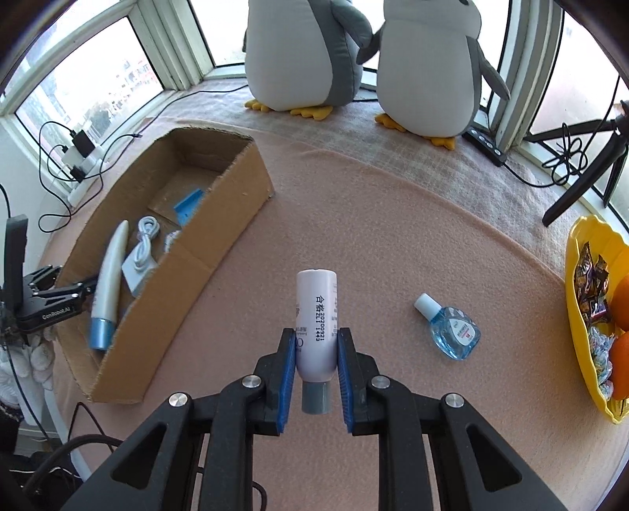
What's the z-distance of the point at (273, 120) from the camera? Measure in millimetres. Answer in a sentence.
In this image, the depth of the point at (273, 120) is roughly 290 millimetres.

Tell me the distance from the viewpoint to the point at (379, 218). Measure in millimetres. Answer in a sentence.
The estimated depth of the point at (379, 218) from the camera is 201 millimetres.

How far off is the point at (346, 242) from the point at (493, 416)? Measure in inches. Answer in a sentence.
Taking depth into account, the point at (493, 416) and the point at (346, 242) are 7.4 inches apart.

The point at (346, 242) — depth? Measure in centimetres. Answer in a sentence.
The range from the camera to the point at (346, 242) is 19.6 centimetres.

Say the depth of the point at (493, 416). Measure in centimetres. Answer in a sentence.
The distance between the lens and the point at (493, 416) is 12.3 centimetres.

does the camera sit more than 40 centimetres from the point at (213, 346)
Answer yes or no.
no

